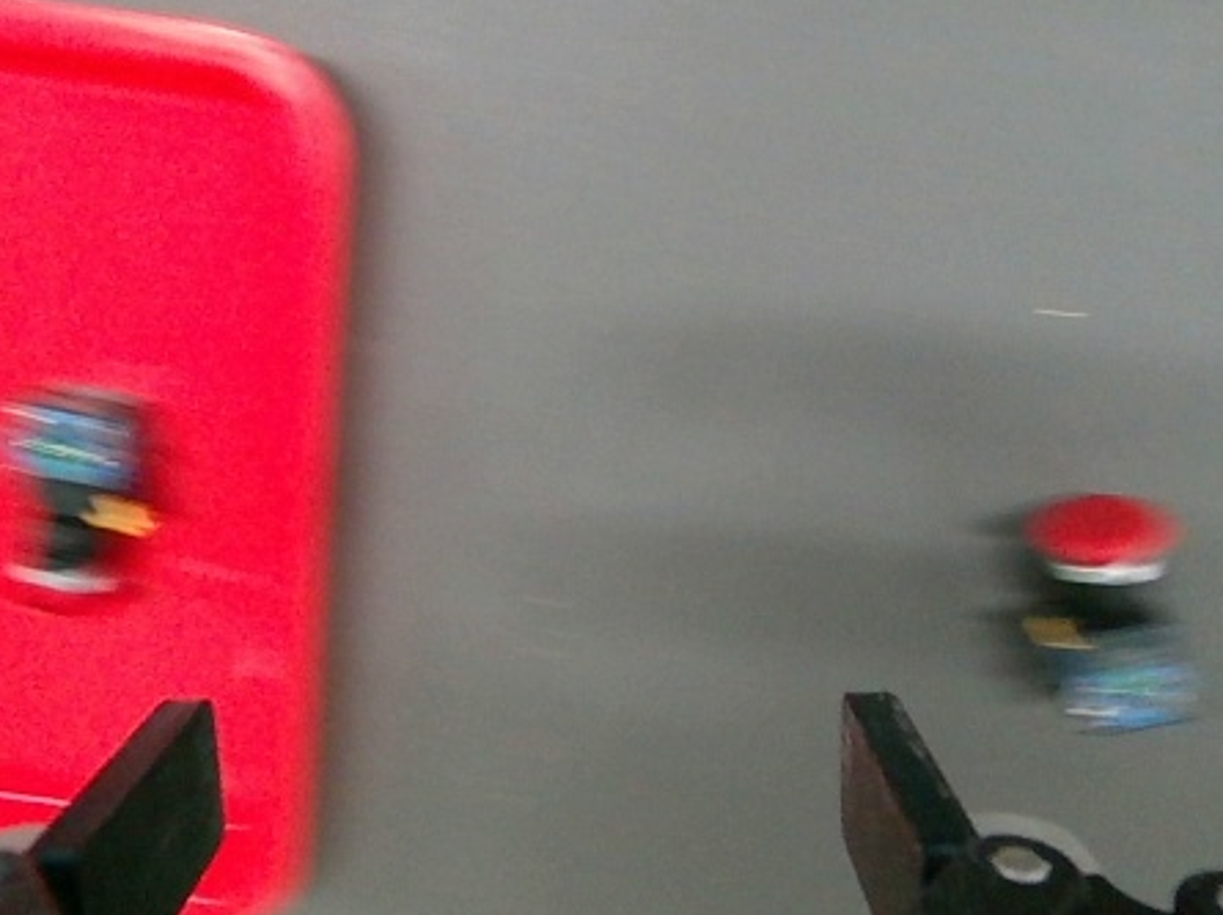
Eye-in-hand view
The red button length (metres)? -> 0.055 m
What's the depth to the red button (metres)? -> 0.364 m
